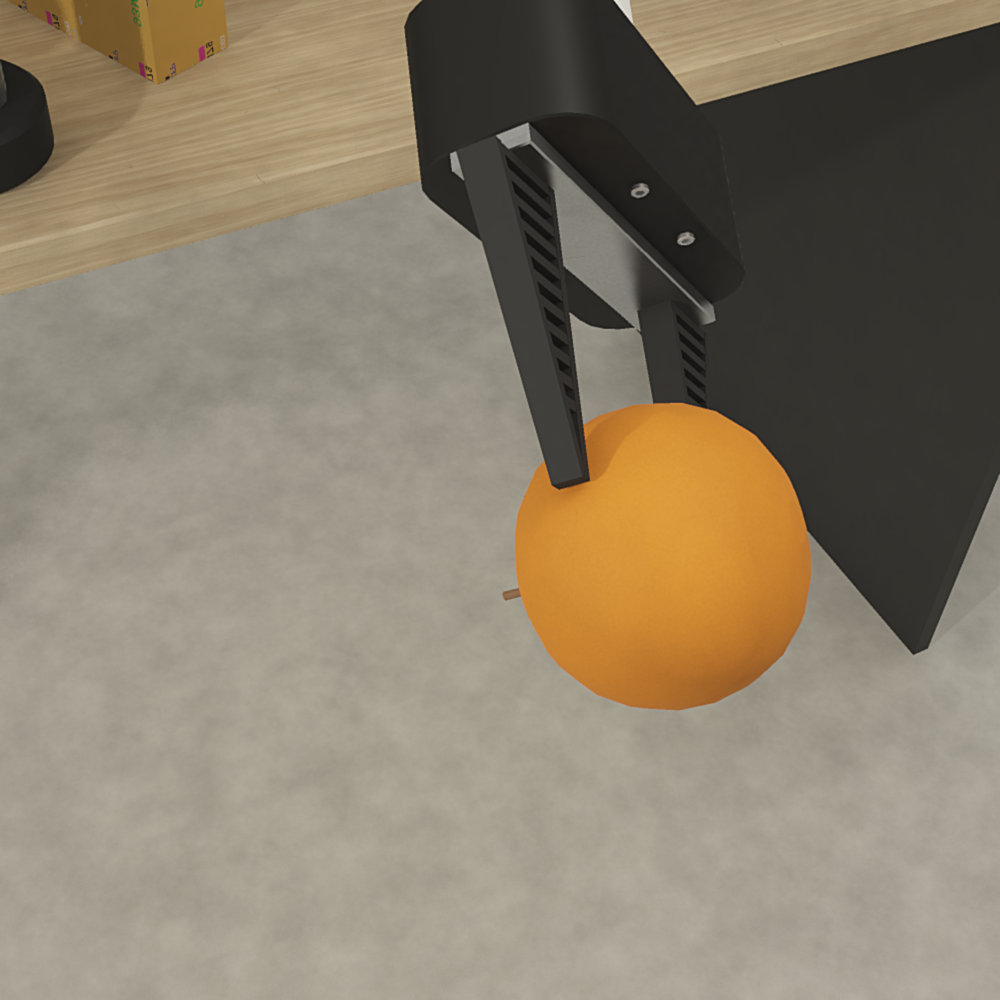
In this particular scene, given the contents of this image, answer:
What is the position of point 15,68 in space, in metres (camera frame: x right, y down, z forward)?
(-0.262, -0.233, 0.838)

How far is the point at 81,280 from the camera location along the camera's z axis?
2.022 meters

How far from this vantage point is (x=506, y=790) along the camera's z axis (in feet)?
5.028

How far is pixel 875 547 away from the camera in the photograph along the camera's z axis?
1.666 meters

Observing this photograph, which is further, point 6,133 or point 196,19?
point 196,19

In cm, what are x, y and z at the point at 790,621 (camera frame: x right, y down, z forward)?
(7.3, 3.1, 39.0)

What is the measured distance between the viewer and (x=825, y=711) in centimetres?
161.3

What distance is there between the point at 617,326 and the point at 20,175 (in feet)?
1.458

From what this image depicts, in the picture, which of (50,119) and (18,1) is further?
(18,1)

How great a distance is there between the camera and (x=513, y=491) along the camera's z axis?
5.916ft

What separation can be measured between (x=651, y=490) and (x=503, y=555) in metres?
1.365

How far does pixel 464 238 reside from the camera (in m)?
2.115

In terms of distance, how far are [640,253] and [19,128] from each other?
47.8 cm

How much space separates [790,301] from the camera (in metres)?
1.660

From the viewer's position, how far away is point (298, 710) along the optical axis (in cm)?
158.5

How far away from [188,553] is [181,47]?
0.900 meters

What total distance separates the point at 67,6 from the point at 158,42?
0.243 feet

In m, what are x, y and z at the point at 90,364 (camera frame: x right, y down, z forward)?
(-0.506, -0.167, 1.916)

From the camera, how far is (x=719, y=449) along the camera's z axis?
15.08 inches

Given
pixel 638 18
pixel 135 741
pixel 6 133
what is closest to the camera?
pixel 6 133

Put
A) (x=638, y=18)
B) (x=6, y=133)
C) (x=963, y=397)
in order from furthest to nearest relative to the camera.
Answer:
(x=963, y=397)
(x=638, y=18)
(x=6, y=133)

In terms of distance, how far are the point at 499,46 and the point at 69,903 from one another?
1.213 m
